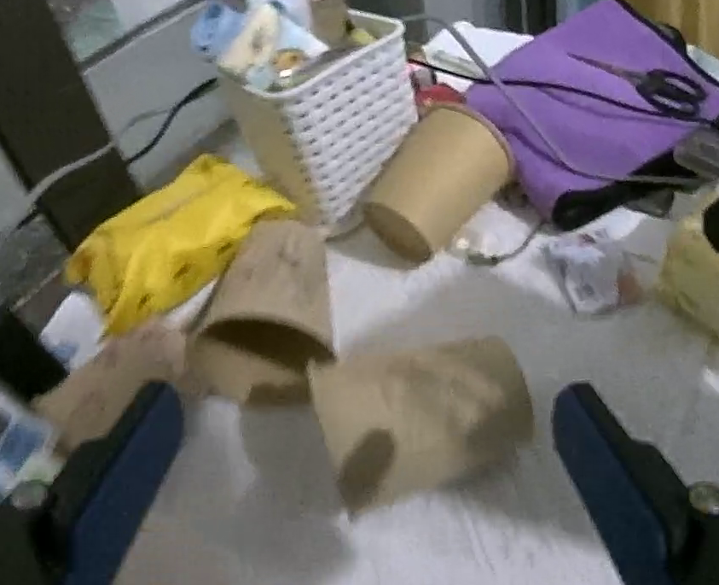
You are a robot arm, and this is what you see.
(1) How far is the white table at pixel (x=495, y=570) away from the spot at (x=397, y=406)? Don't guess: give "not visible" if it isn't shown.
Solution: About 8.7cm apart.
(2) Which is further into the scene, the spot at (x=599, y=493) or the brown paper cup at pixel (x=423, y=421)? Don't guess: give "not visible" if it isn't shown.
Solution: It would be the brown paper cup at pixel (x=423, y=421).
